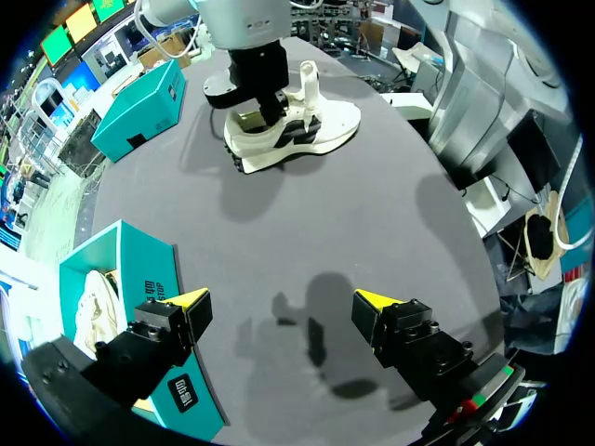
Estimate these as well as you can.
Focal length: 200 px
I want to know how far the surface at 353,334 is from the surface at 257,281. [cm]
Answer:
17.4 cm
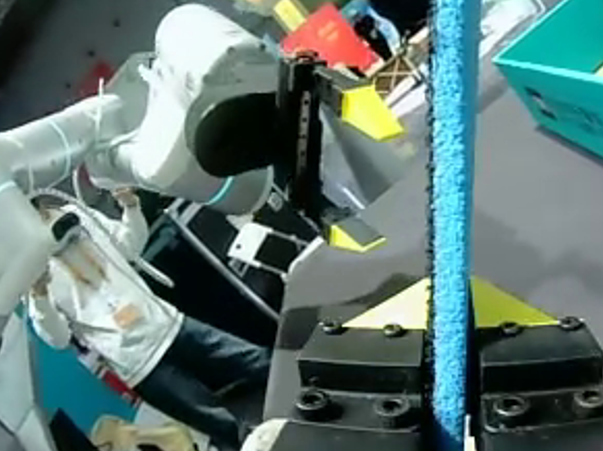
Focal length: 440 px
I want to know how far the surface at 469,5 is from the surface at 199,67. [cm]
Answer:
37.3 cm
